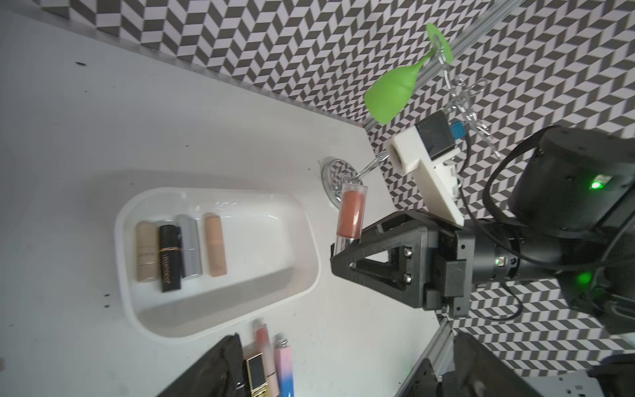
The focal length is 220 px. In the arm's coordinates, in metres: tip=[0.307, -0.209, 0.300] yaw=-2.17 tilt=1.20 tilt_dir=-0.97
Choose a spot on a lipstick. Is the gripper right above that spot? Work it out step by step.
Lipstick: pixel (351, 212)
Where the gripper would land: (178, 359)
Error right in the image ≈ 0.041 m
Error up in the image ≈ 0.092 m
Image right, in the arm's axes = (cos(yaw), sin(yaw)) = (cos(-2.17), sin(-2.17)) = (-0.564, -0.826)
Image up, in the arm's axes = (-sin(yaw), cos(yaw)) = (0.826, -0.564)
Move = error right · image right + error up · image up = 0.041 · (-0.564, -0.826) + 0.092 · (0.826, -0.564) = (0.053, -0.086) m
New position = tip + move = (0.307, -0.209) + (0.053, -0.086) = (0.360, -0.295) m
Length of the move = √(0.053² + (-0.086)²) = 0.101 m
Lined up (within 0.02 m)? 0.101 ≥ 0.02, so no
